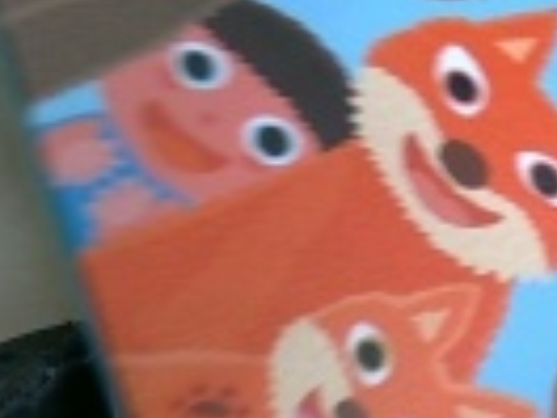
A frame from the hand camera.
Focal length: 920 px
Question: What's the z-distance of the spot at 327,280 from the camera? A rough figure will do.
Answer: Around 3 in

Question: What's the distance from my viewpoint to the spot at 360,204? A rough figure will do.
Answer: Around 3 in

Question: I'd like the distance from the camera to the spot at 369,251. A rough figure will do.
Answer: Around 3 in

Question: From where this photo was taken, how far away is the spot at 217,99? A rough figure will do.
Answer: Around 3 in

